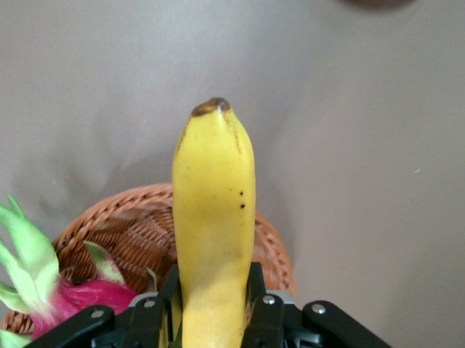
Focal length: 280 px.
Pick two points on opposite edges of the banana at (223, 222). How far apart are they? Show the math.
Real span ≈ 3.4 cm
Edge pixels: (174, 222), (253, 222)
Span in the image = 253 − 174 = 79 px
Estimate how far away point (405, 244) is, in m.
0.384
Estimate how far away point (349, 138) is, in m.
0.344
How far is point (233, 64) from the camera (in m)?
0.305
